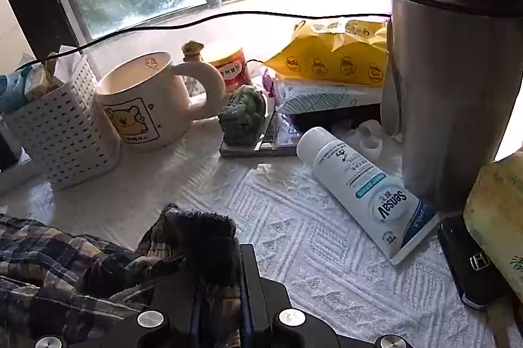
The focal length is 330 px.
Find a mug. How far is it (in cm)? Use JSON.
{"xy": [143, 97], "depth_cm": 32.0}
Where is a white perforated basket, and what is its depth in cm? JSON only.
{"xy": [63, 131], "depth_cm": 31.6}
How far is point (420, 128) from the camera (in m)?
0.174
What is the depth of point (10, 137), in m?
0.392
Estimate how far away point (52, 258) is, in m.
0.223
